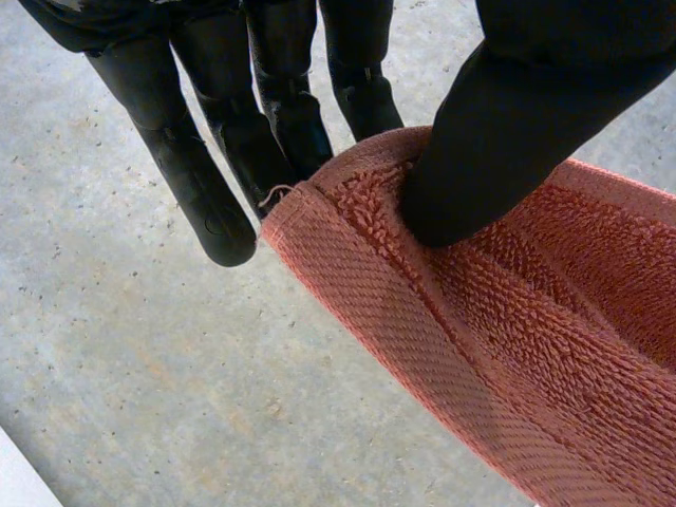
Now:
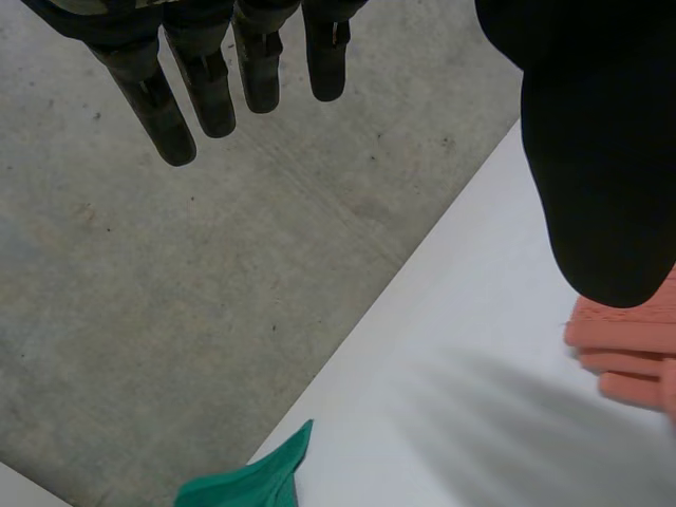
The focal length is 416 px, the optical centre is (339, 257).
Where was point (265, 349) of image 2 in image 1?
out of view
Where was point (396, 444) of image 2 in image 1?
out of view
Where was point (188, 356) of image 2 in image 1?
out of view
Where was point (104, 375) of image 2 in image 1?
out of view
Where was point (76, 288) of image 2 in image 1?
[258, 476]
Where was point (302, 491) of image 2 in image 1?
out of view
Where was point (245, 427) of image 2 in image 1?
out of view
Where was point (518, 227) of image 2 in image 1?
out of view
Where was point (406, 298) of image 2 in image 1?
out of view
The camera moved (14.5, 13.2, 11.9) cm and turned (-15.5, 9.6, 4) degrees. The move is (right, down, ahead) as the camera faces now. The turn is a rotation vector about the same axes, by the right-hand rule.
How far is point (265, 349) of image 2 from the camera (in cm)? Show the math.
Same point in image 1: out of view, so can't triangulate
Depth by eye ≈ 63.7 cm
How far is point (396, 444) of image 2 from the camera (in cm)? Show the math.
Same point in image 1: out of view, so can't triangulate
Depth by eye ≈ 35.2 cm
